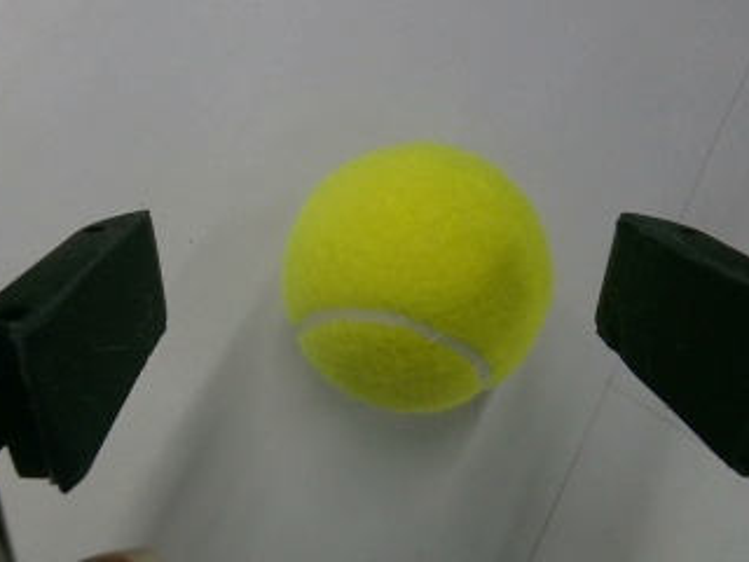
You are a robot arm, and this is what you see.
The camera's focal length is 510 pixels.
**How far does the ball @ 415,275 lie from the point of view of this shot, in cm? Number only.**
9.8

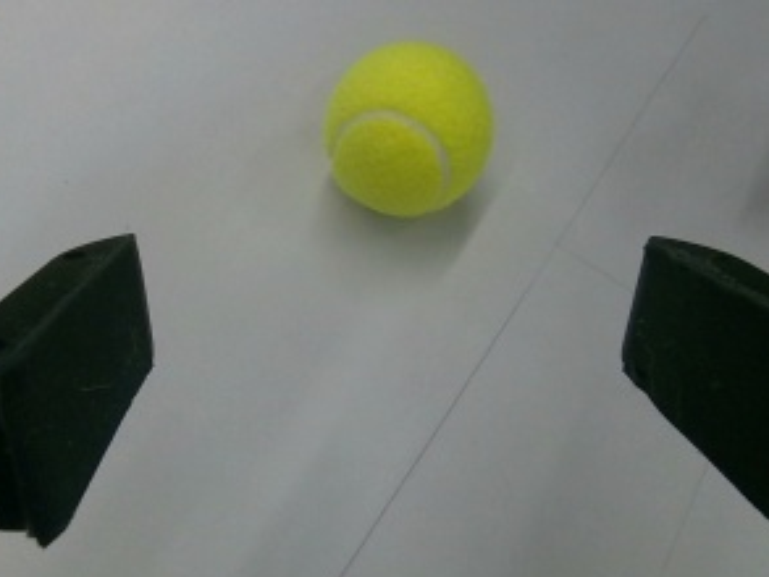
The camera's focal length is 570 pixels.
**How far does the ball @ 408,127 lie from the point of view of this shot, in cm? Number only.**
19.7

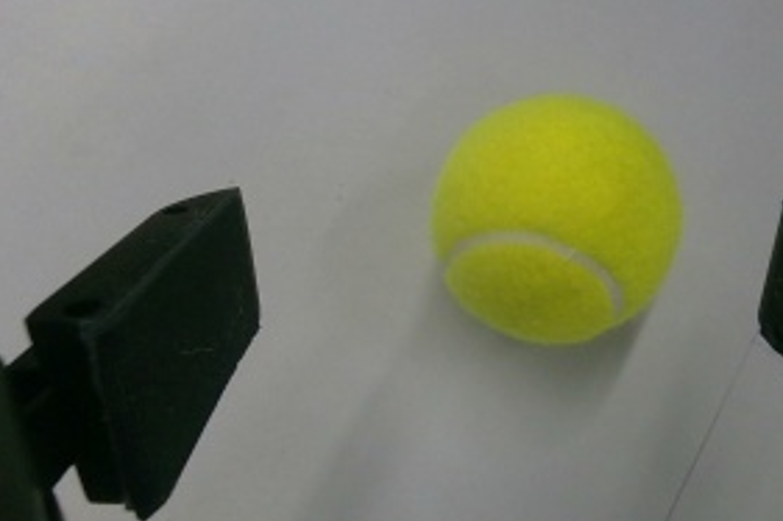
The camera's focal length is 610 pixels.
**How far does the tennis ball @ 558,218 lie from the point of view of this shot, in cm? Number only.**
13.4

